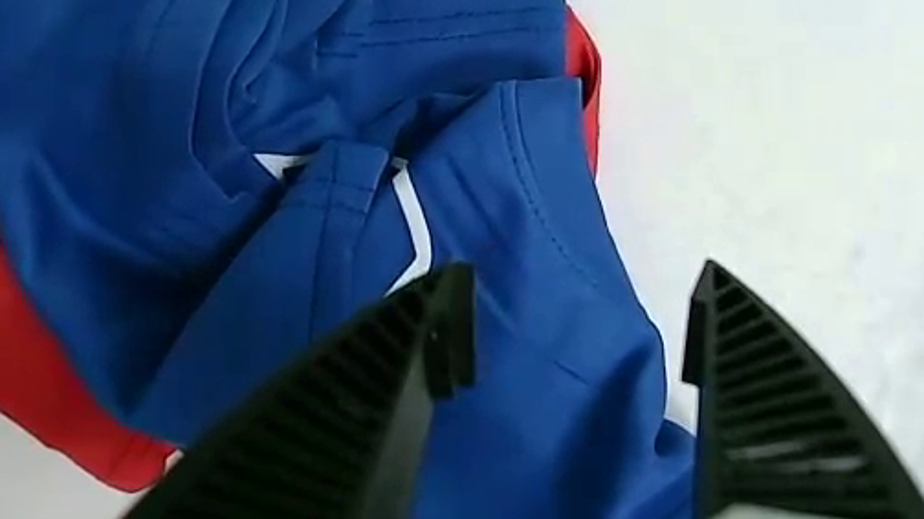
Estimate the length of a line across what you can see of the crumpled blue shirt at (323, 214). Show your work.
Real span ≈ 14.0 cm
Edges: (31, 300), (582, 140)
Span in pixels = √((582 - 31)² + (300 - 140)²) = 574 px
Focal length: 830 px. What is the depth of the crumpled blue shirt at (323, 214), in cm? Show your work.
Distance from the camera = focal length × real span / span in pixels = 830 × 14.0 / 574 = 20.2 cm
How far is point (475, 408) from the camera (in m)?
0.22
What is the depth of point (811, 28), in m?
0.24
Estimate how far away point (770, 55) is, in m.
0.24
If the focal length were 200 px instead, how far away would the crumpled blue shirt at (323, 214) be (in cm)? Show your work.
Distance from the camera = focal length × real span / span in pixels = 200 × 14.0 / 574 = 4.9 cm
